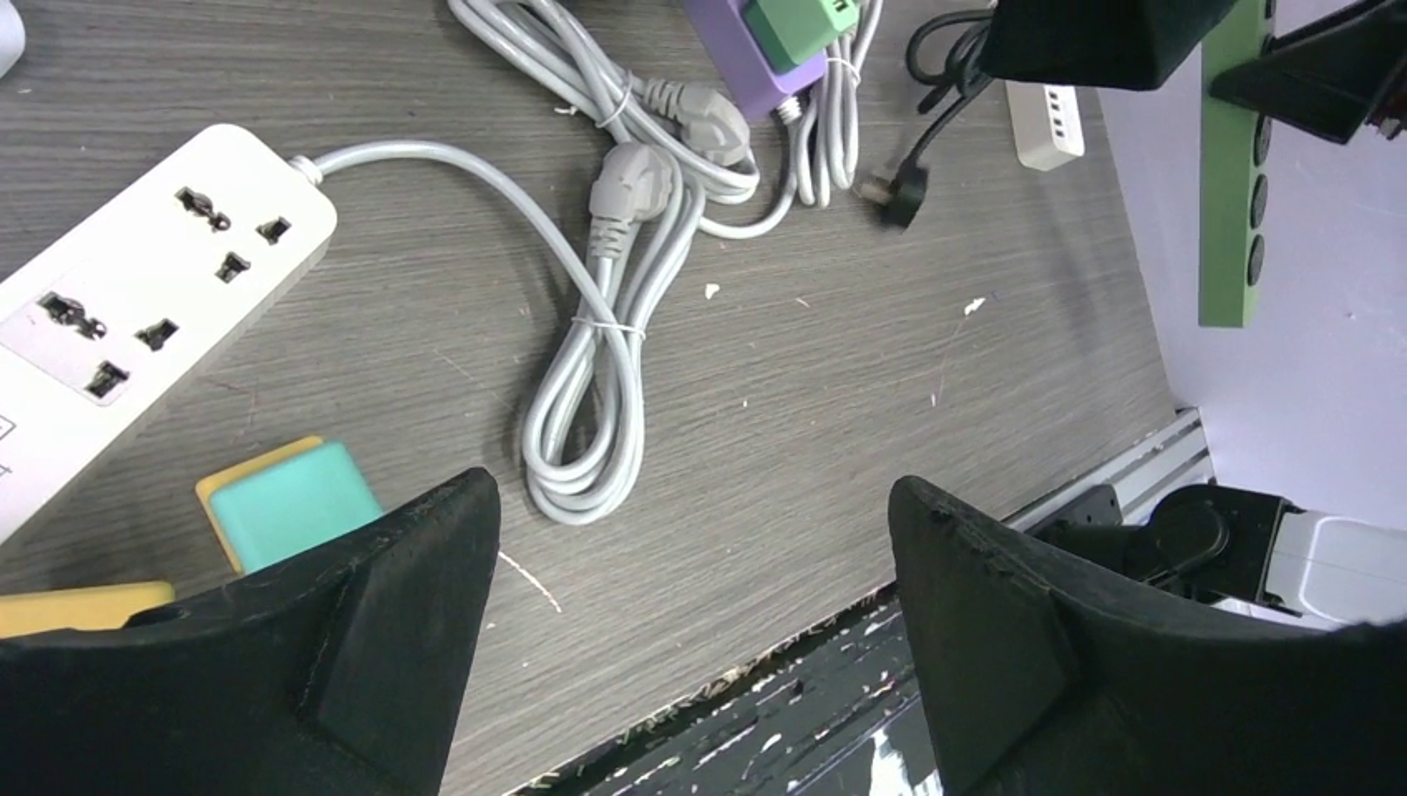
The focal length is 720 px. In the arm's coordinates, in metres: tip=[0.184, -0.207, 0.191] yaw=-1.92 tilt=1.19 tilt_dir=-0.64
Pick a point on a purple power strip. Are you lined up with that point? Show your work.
Purple power strip: pixel (759, 90)
Going straight down, the gripper lands at: (444, 523)
Gap right in the image ≈ 0.141 m
Gap up in the image ≈ 0.240 m
Image right, in the arm's axes = (cos(yaw), sin(yaw)) = (cos(-1.92), sin(-1.92)) = (-0.342, -0.940)
Image up, in the arm's axes = (-sin(yaw), cos(yaw)) = (0.940, -0.342)
Move = gap right * image right + gap up * image up = 0.141 * (-0.342, -0.940) + 0.240 * (0.940, -0.342) = (0.177, -0.215) m
Target = tip + move = (0.184, -0.207) + (0.177, -0.215) = (0.361, -0.422) m
Distance to move = sqrt(0.177^2 + (-0.215)^2) = 0.278 m
Lined up (within 0.02 m)? 0.278 >= 0.02, so no
